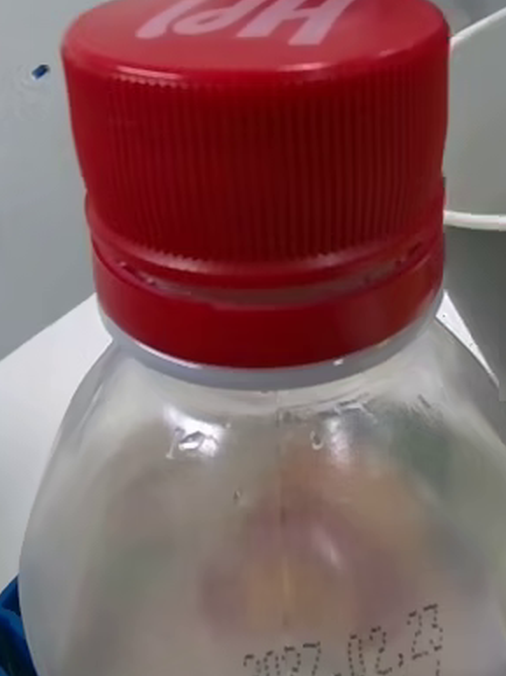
Report the depth value at pixel column 2, row 55. Give it in cm. A rough figure will do. Say it as you would aloud.
one hundred forty-five centimetres
For my depth test, please say which of pixel column 338, row 662 and pixel column 20, row 421 is the farther object.
pixel column 20, row 421
I want to know how far pixel column 41, row 118 is from the camera. Give it in cm. A rough figure will do. Say it as you would aloud.
one hundred fifty-three centimetres
I want to know how far pixel column 20, row 421 is from pixel column 41, row 118. Give it in cm. A rough figure will do. Say it as you would aloud.
one hundred centimetres
the depth at pixel column 9, row 13 in cm? A rough figure will do. Say it as you would aloud.
one hundred forty-two centimetres
From the camera's point of view, is pixel column 223, row 641 or pixel column 41, row 408 farther away?
pixel column 41, row 408
distance pixel column 9, row 13 and pixel column 223, row 641
Give it in cm. A rough figure will do. Say it as you would aloud.
one hundred sixty centimetres
